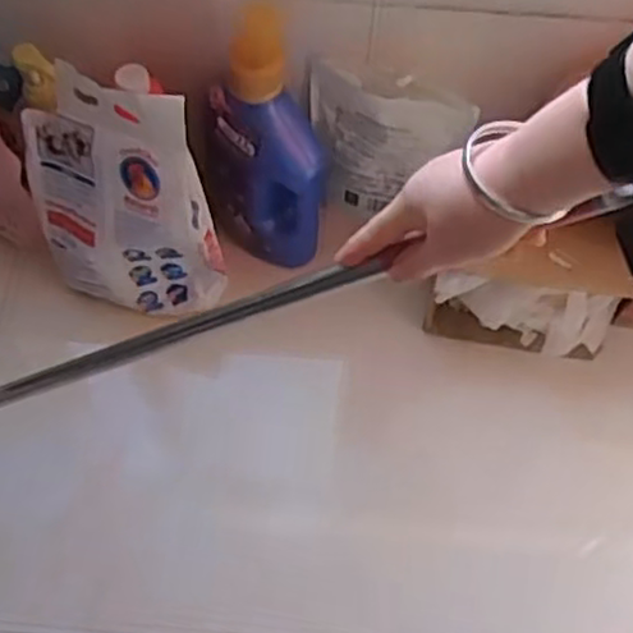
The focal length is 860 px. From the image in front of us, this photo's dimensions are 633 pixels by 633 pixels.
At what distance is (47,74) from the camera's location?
87.5 cm

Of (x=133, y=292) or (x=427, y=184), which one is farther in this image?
(x=133, y=292)

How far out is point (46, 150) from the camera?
89.9 cm

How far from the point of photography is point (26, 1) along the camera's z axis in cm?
89.6

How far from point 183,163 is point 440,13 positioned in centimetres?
30.7

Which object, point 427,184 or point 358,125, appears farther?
point 358,125

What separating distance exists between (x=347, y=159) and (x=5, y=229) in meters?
0.418

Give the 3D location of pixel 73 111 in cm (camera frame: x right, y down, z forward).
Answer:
(-24.3, -20.5, 85.5)

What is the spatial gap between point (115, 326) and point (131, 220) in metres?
0.195

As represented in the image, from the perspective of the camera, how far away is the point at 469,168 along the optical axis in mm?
454

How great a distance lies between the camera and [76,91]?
838mm

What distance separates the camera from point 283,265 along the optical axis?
106.3 cm

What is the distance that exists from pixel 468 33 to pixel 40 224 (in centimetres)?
51.3

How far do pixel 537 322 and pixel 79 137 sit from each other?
530 millimetres

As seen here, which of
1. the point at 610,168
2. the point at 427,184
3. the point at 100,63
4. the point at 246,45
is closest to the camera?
the point at 610,168

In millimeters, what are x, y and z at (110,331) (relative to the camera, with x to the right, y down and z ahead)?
(-250, 19, 1035)

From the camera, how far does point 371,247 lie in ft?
1.727

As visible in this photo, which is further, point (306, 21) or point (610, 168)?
point (306, 21)

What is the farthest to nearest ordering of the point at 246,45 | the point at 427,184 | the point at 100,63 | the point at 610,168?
the point at 100,63, the point at 246,45, the point at 427,184, the point at 610,168

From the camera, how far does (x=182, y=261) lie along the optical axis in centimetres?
97.8

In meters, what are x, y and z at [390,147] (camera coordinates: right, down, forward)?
(0.082, -0.188, 0.966)

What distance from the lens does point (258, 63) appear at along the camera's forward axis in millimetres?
858

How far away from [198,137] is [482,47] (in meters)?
0.328
